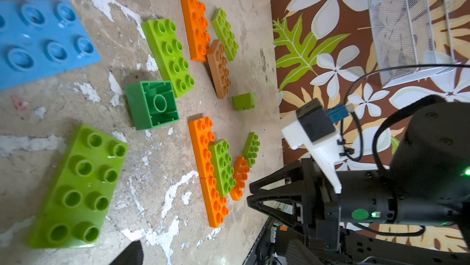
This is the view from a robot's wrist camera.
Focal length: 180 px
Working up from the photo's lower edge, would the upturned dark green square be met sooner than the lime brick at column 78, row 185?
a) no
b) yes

a

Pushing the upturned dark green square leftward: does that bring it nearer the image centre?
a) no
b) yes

a

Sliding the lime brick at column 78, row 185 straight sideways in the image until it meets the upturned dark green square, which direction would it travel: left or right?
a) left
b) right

b

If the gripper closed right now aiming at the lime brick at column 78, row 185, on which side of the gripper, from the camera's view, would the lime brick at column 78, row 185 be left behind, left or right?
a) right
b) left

b

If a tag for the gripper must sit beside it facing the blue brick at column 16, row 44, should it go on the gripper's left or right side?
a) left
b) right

a

